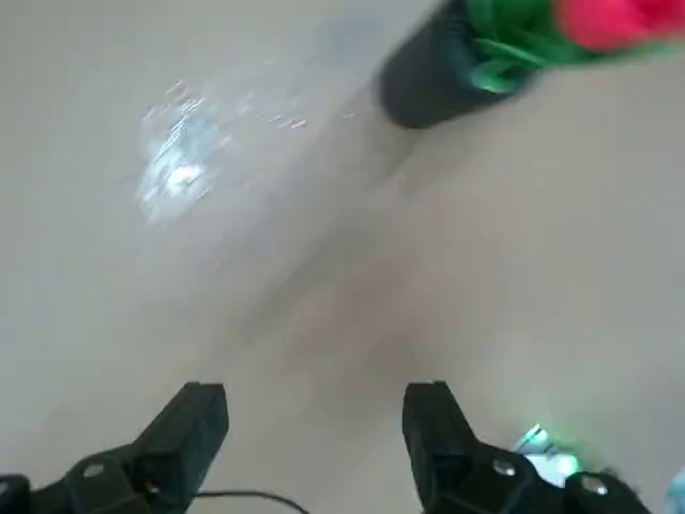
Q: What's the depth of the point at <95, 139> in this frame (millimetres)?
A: 428 mm
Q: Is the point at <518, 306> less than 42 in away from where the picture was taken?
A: Yep
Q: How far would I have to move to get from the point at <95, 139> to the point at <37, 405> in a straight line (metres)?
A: 0.302 m
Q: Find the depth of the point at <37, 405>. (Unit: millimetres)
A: 459 mm
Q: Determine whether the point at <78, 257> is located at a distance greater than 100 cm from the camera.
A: Nope
